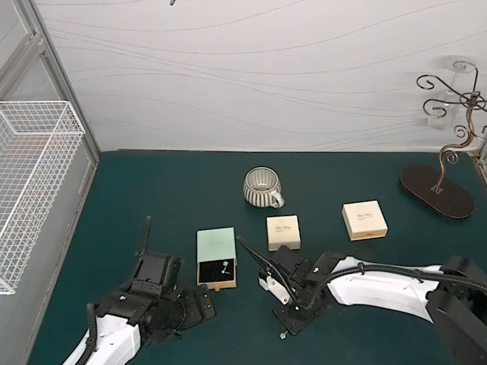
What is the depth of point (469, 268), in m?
0.524
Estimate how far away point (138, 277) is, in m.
0.661
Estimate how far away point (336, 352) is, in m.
0.867
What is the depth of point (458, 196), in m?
1.128
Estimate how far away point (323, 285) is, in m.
0.642
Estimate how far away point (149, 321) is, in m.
0.588
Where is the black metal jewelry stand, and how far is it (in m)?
(426, 184), 1.136 m
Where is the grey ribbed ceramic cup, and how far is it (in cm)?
(259, 180), 105.8 cm
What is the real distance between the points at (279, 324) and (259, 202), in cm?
36.8
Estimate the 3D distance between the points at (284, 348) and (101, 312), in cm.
43.2
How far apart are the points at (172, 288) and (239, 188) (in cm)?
45.3
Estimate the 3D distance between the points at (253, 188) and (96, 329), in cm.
59.3
